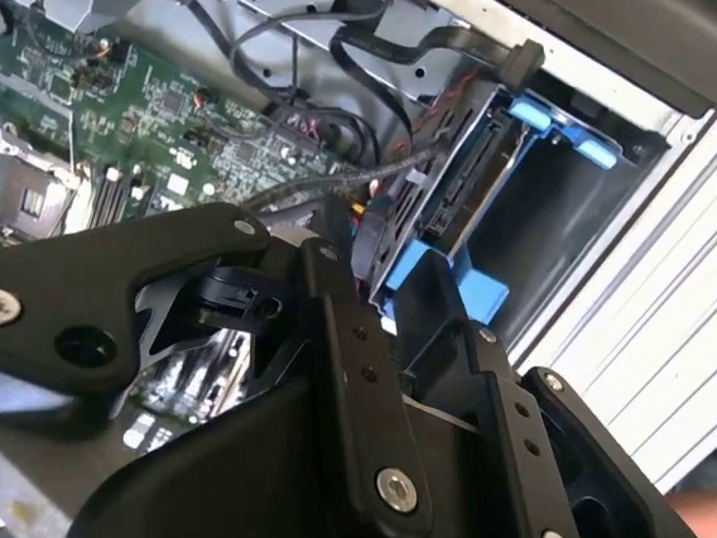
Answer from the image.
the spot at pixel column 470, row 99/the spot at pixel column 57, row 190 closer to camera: The spot at pixel column 470, row 99.
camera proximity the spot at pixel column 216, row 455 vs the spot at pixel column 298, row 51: The spot at pixel column 216, row 455.
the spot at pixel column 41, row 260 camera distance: 74 mm.
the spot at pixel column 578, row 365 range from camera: 415 mm.
